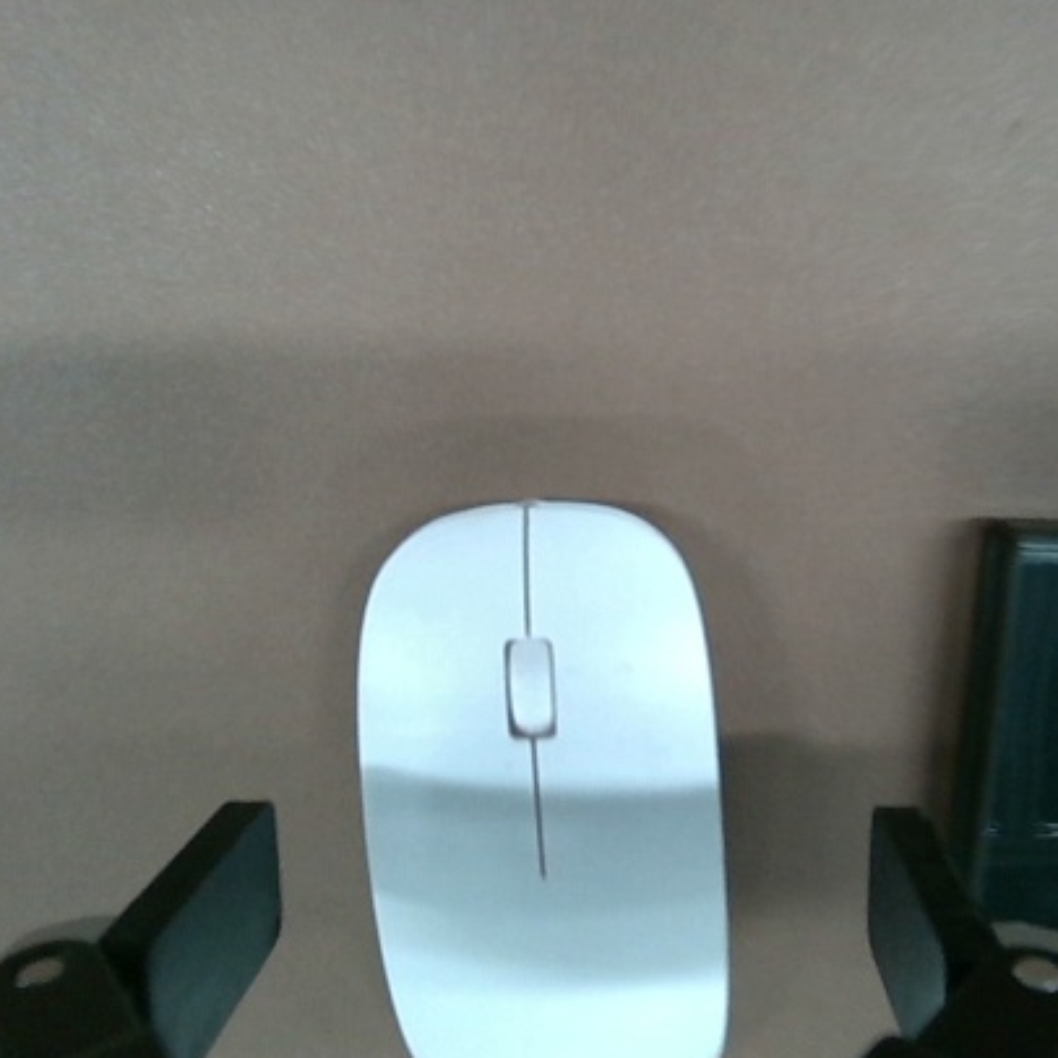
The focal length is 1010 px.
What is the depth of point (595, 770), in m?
0.153
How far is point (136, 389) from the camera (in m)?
0.166
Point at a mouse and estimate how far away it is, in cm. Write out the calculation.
Location: (545, 793)
Endpoints: (360, 813), (719, 795)
Span in pixels = sqrt((719 - 360)^2 + (813 - 795)^2) = 359 px
True span ≈ 5.6 cm
Distance from the camera = focal length * true span / span in pixels = 1010 * 5.6 / 359 = 15.8 cm
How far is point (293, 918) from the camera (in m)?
0.183
